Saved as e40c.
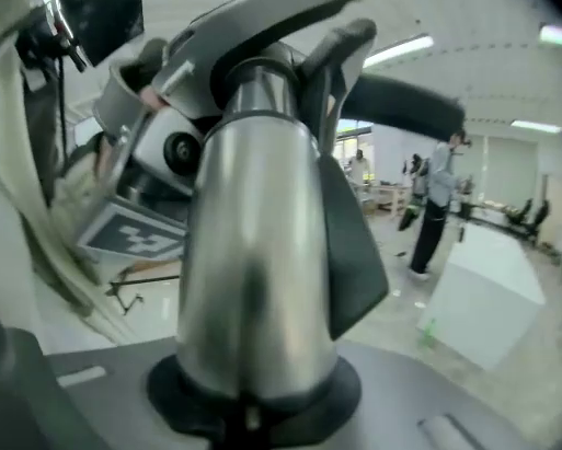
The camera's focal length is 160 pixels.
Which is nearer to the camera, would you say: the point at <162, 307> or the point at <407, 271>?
point at <162, 307>
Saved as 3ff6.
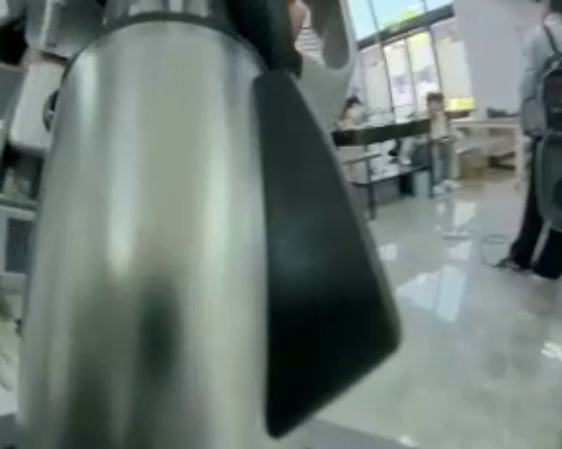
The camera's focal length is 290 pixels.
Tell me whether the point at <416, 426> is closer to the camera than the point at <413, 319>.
Yes
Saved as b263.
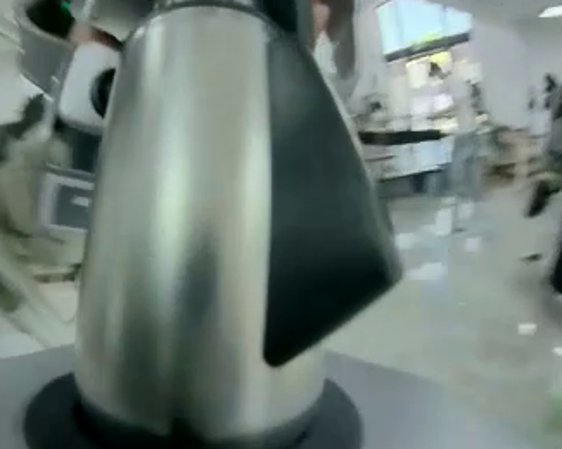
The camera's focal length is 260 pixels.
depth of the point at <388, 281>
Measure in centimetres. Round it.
6
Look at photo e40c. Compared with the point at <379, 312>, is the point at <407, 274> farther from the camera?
Yes
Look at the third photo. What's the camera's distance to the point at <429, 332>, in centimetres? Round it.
130
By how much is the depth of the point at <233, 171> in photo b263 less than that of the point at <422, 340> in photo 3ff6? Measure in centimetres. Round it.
136
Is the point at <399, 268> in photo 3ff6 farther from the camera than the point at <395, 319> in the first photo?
Yes
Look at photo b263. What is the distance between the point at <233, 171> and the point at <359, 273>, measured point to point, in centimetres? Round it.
3
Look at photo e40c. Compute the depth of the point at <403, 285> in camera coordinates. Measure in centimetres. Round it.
144
